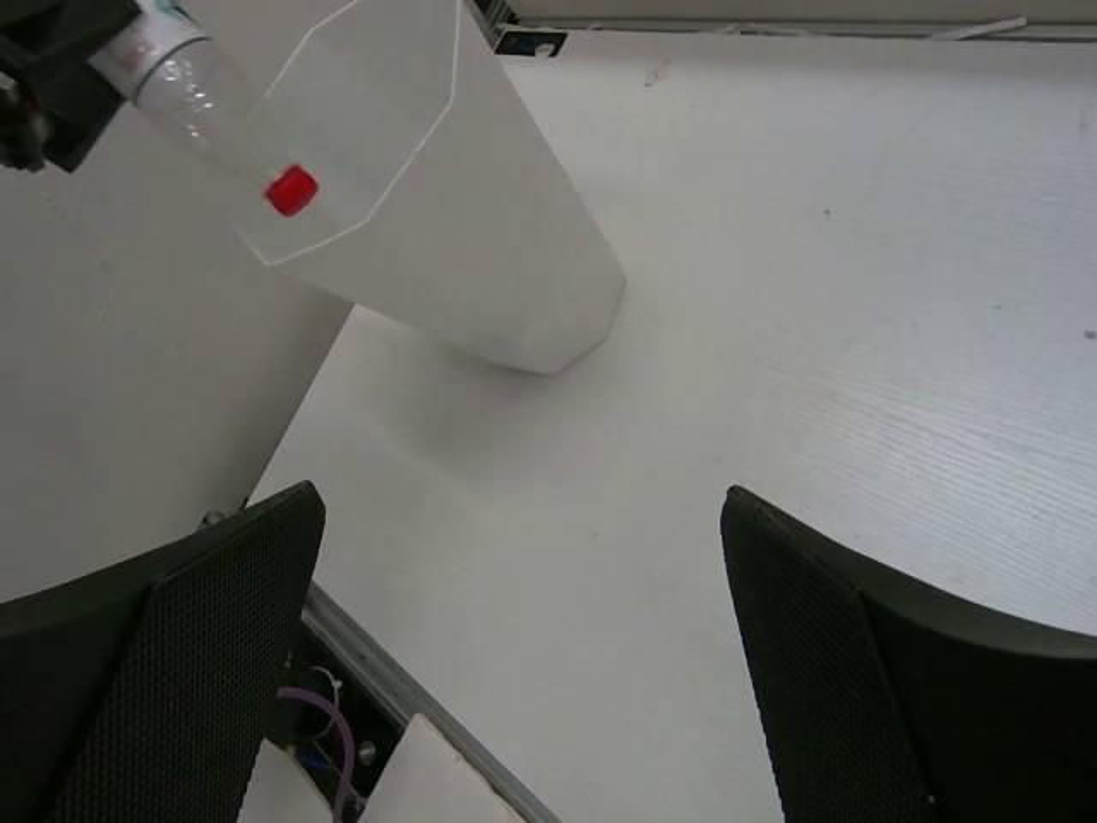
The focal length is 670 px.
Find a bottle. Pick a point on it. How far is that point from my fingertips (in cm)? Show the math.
Where the fingertips would meet: at (520, 496), depth ≈ 14.9 cm
Bottle: at (161, 60), depth ≈ 37.5 cm
Forward = object depth − fingertip depth = 37.5 − 14.9 = 22.6 cm
Right of the fingertips ≈ -21.2 cm
Down from the fingertips ≈ -22.1 cm
Straight-line distance = √(forward² + right² + down²) = √(22.6² + (-21.2)² + (-22.1)²) = 38.1 cm
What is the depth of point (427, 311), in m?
0.499
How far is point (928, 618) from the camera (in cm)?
7.8
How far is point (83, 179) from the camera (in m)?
0.624
